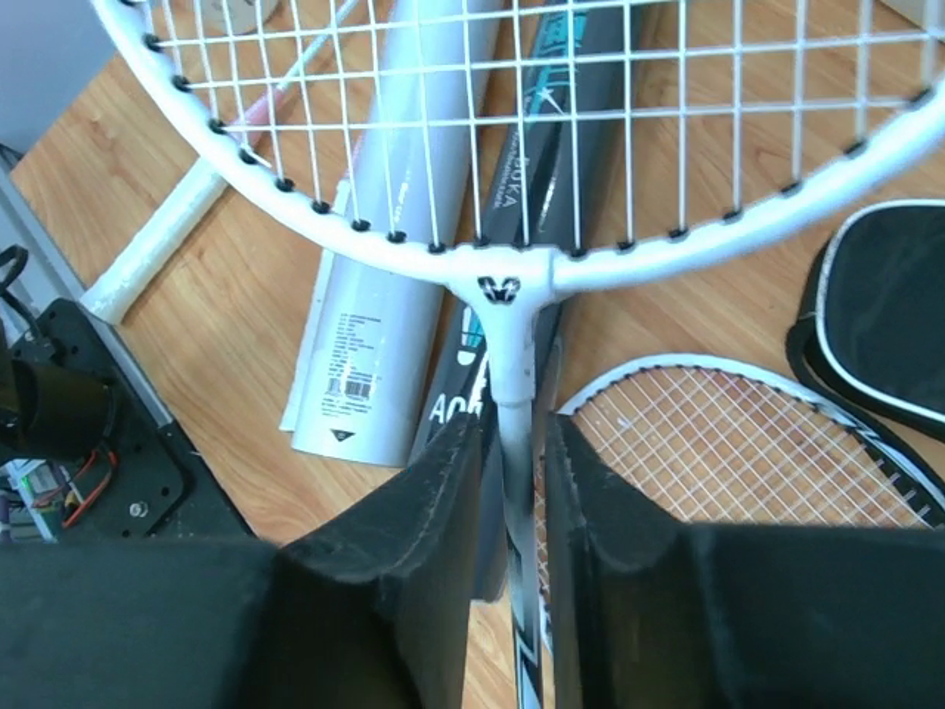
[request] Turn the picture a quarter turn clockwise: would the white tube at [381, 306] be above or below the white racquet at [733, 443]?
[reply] above
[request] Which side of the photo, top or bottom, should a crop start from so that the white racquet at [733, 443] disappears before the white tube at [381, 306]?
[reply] bottom
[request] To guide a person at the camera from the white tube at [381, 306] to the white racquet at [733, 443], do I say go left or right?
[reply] right
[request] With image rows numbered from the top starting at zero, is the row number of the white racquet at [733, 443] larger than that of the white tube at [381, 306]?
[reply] yes
